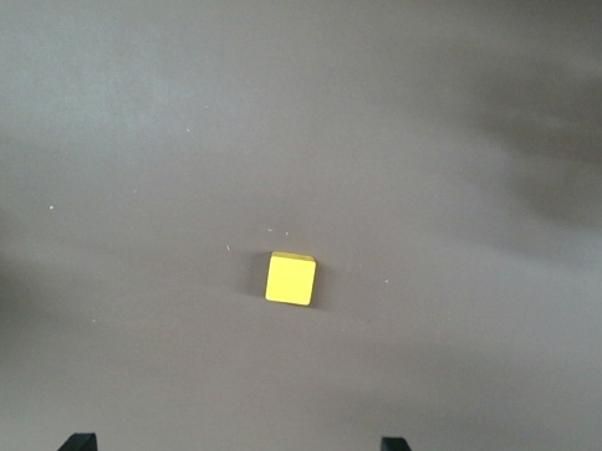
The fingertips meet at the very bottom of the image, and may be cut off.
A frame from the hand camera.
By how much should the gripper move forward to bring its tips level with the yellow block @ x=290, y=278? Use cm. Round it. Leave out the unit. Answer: 37
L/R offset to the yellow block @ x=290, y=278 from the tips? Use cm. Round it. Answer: right 3
